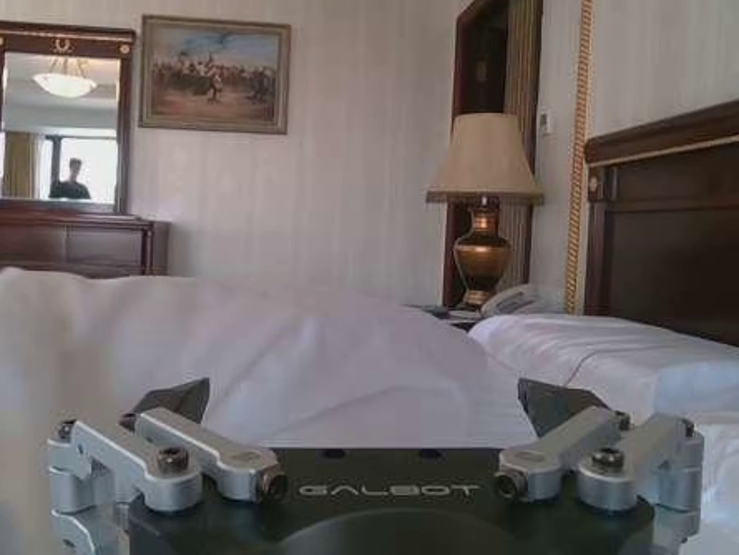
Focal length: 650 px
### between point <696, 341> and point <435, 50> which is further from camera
Given point <696, 341> and point <435, 50>, the farther one from the lens is point <435, 50>.

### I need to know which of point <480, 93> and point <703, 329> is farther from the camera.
Depth comparison of point <480, 93> and point <703, 329>: the farther is point <480, 93>.

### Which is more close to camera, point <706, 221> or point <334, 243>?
Out of point <706, 221> and point <334, 243>, closest to the camera is point <706, 221>.

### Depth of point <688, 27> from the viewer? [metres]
The range from the camera to point <688, 27> is 1.60 m.

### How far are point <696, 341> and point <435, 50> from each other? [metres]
The estimated distance from point <435, 50> to point <696, 341> is 2.64 m.

